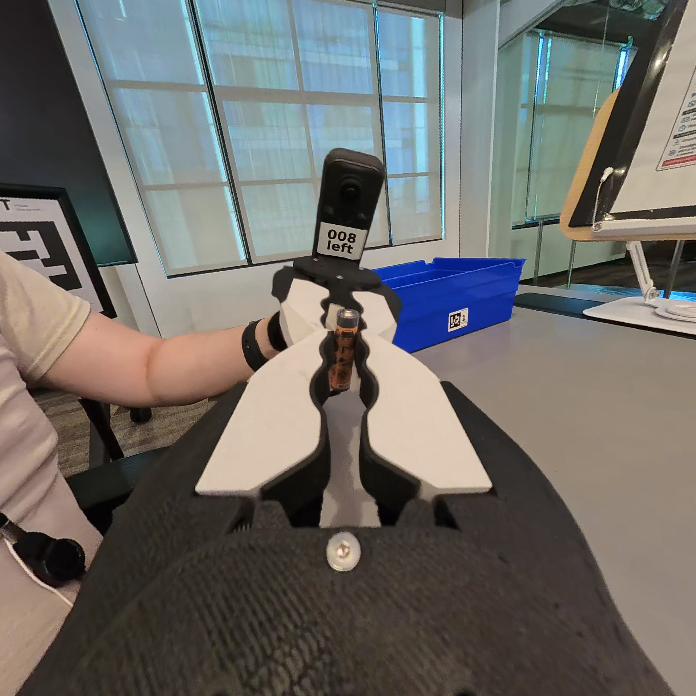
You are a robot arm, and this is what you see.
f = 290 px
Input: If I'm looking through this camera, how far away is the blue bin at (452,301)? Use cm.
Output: 42.9 centimeters
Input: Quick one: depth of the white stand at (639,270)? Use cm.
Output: 46.2 centimeters
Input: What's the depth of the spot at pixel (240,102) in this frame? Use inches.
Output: 95.6 inches
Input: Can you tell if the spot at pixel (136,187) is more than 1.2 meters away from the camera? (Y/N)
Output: Y
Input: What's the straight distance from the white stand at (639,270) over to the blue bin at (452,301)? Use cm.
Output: 31.5 centimeters
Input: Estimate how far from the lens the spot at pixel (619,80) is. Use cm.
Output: 388.1 centimeters
